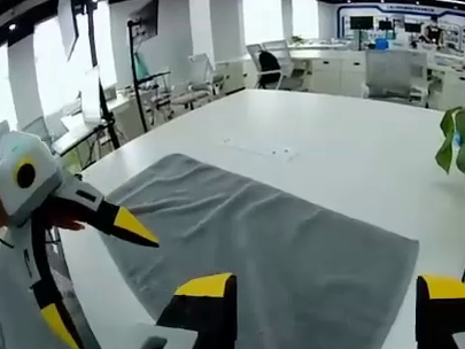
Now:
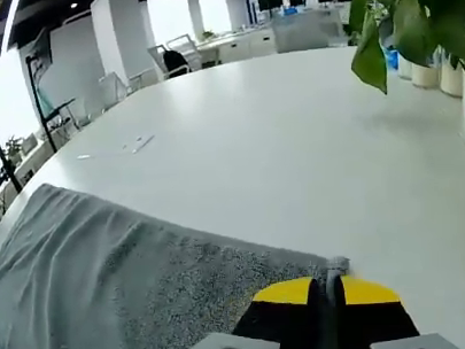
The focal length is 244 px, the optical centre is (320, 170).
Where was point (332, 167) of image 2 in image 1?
[414, 205]
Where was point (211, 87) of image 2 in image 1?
[332, 122]
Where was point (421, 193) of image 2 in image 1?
[448, 225]
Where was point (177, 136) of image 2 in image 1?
[322, 160]
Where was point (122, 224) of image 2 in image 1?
[306, 207]
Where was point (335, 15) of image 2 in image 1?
[422, 58]
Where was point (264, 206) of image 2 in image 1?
[385, 215]
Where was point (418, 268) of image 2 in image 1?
[439, 249]
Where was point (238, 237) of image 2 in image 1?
[375, 225]
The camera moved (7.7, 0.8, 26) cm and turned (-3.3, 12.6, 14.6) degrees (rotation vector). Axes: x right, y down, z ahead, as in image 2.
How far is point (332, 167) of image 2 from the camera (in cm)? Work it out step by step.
Same point in image 1: (414, 205)
Lens distortion: too large to triangulate
Estimated depth ≈ 20.7 cm
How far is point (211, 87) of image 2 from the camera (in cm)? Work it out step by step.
Same point in image 1: (332, 122)
Lens distortion: too large to triangulate
Estimated depth ≈ 51.2 cm
